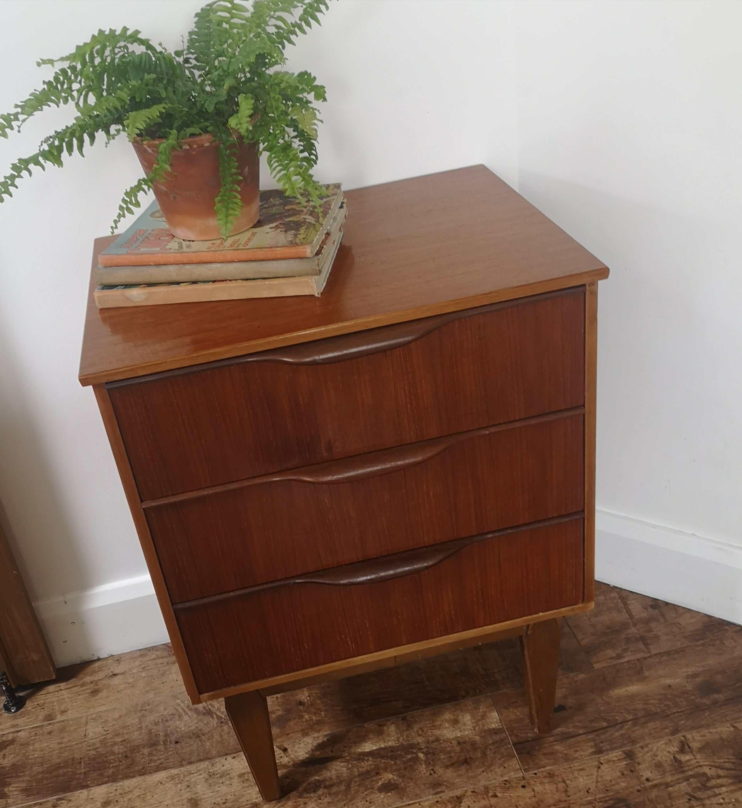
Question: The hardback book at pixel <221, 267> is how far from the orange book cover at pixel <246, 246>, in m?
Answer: 0.03 meters

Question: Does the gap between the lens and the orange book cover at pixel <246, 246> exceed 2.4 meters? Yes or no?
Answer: No

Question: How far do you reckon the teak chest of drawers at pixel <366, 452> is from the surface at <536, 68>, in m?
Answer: 0.51 meters

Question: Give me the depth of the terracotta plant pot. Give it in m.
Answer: 1.14 meters

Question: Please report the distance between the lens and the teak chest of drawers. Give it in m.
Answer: 1.13 meters

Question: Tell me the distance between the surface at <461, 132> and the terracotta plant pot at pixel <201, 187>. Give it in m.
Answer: 0.39 meters

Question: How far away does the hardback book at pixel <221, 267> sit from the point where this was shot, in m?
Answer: 1.13 meters

